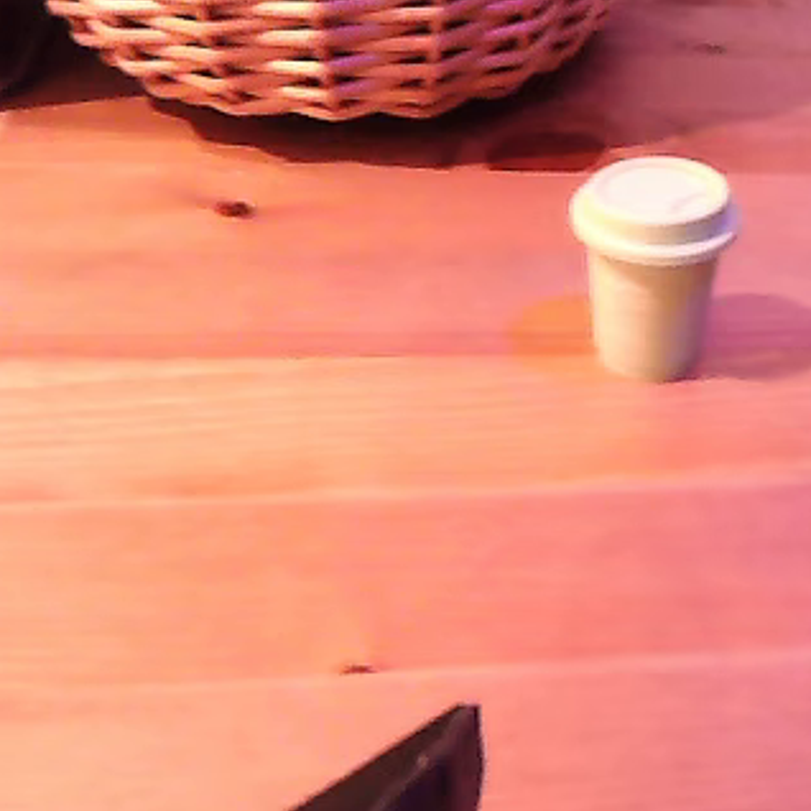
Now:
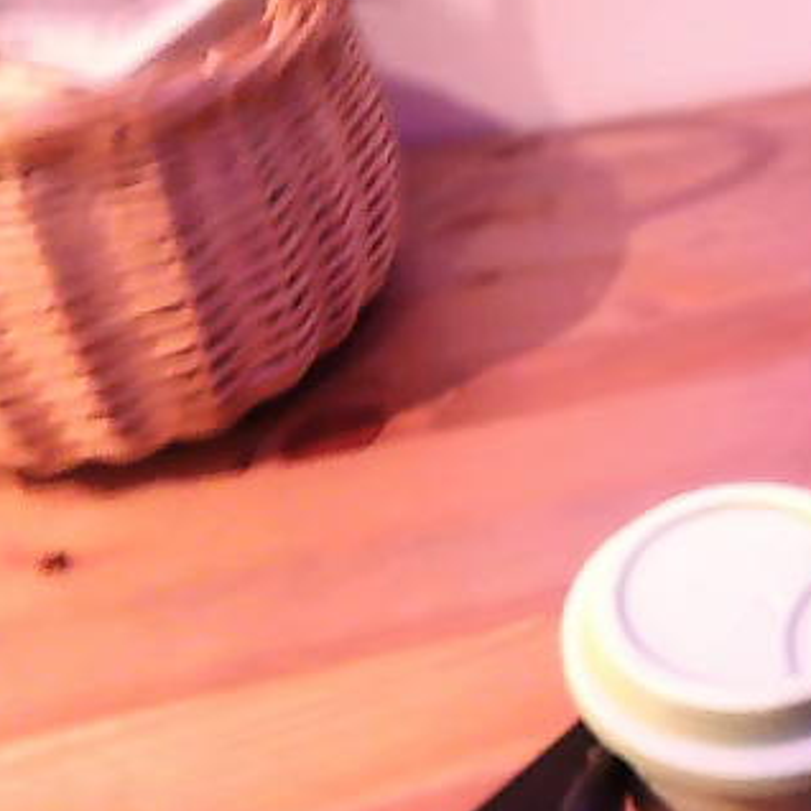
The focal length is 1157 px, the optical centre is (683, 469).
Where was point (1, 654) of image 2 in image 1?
[169, 279]
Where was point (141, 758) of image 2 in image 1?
[330, 400]
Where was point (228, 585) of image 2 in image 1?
[429, 262]
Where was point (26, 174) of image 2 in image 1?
out of view
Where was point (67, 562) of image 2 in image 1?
[248, 211]
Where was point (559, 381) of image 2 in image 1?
[795, 148]
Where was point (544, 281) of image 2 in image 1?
[774, 62]
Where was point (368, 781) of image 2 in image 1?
[595, 467]
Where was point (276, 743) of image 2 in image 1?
[487, 413]
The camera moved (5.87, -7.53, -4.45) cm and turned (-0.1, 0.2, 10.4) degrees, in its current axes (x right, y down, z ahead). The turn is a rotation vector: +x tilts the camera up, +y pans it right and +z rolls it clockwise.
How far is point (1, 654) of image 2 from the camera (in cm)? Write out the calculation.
Same point in image 1: (169, 279)
Lens distortion: small
Corrected for the turn = (169, 279) rotated by (0.1, -0.2, -10.4) degrees = (138, 373)
Disparity in y = 373 - 654 = -281 px
Pixels from centre = 373 - 469 = -96 px
Depth = (focal length × move down - pixels from centre × move ahead) / disparity = (1157 × (-7.53) - (-96) × (-4.45)) / (-281) = (-8712.21 - 427.2) / (-281) = -9139.41 / (-281) = 32.5 cm
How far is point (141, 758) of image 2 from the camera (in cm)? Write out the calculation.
Same point in image 1: (330, 400)
Lens distortion: small
Corrected for the turn = (330, 400) rotated by (0.1, -0.2, -10.4) degrees = (319, 463)
Disparity in y = 463 - 758 = -295 px
Pixels from centre = 463 - 469 = -6 px
Depth = (focal length × move down - pixels from centre × move ahead) / disparity = (1157 × (-7.53) - (-6) × (-4.45)) / (-295) = (-8712.21 - 26.7) / (-295) = -8738.91 / (-295) = 29.6 cm
